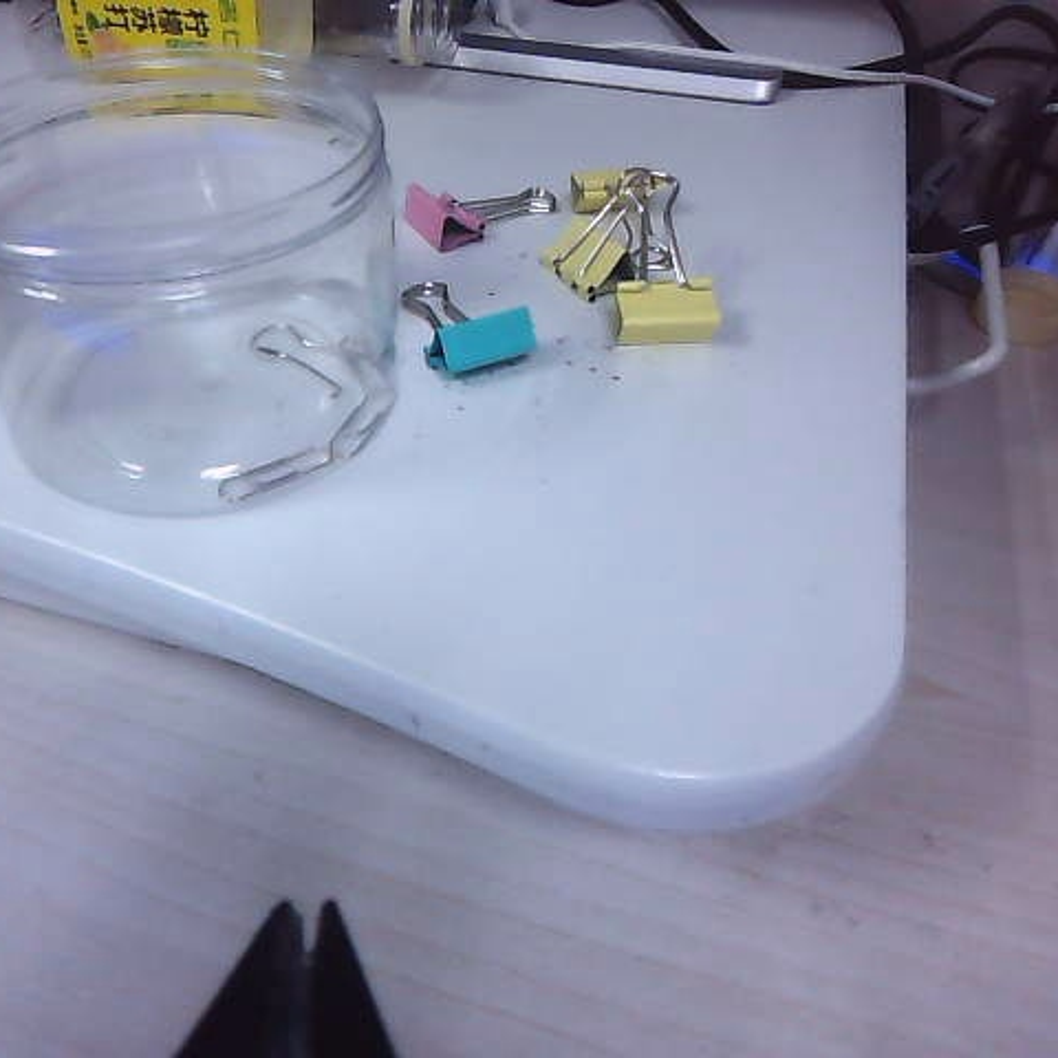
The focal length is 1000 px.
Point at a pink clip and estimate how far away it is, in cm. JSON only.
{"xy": [450, 225], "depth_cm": 31.6}
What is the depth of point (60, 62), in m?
0.434
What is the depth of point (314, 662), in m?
0.195
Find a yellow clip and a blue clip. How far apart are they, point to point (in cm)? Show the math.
Yellow clip: at (662, 314), depth ≈ 26.5 cm
Blue clip: at (466, 342), depth ≈ 25.3 cm
Gap across the image ≈ 5.3 cm
Depth gap = 26.5 - 25.3 = 1.2 cm
Straight-line distance = √(gap across the image² + depth gap²) = √(5.3² + 1.2²) = 5.4 cm
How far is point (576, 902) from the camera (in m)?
0.218
